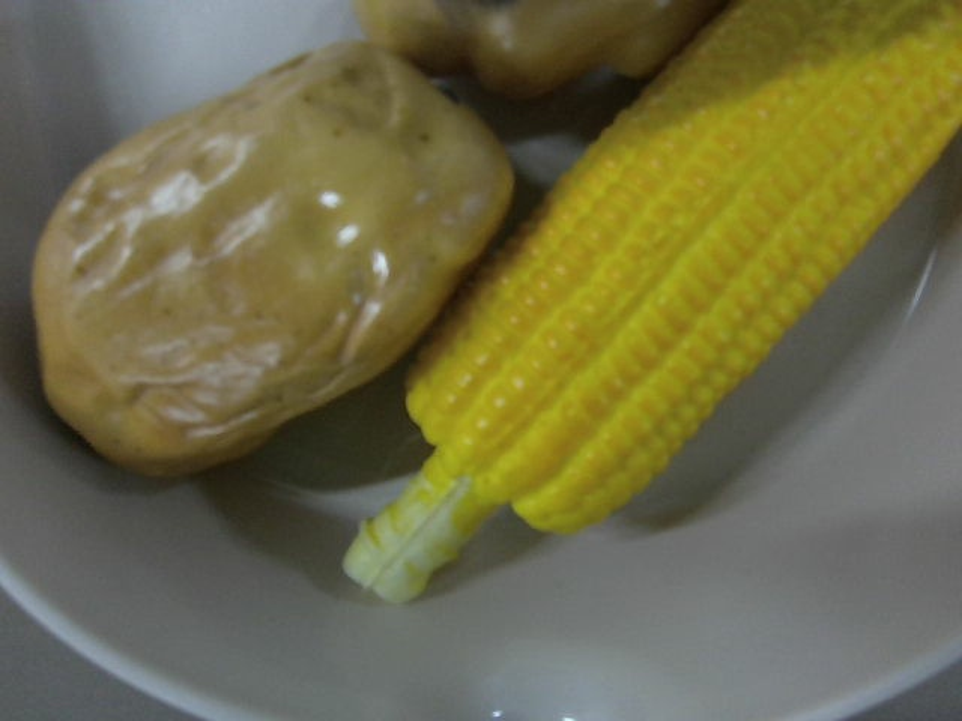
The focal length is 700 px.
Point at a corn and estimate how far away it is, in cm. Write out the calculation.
Location: (690, 286)
Opposite edges: (553, 194), (751, 370)
Span in pixels = √((751 − 553)² + (370 − 194)²) = 265 px
Actual span ≈ 4.9 cm
Depth = focal length × actual span ÷ span in pixels = 700 × 4.9 ÷ 265 = 12.9 cm
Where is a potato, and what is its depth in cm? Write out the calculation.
Location: (254, 256)
Opposite edges: (42, 381), (481, 123)
Span in pixels = √((481 − 42)² + (381 − 123)²) = 509 px
Actual span ≈ 9.1 cm
Depth = focal length × actual span ÷ span in pixels = 700 × 9.1 ÷ 509 = 12.5 cm
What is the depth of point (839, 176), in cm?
12.6
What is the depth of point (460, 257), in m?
0.123
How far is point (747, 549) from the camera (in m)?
0.140
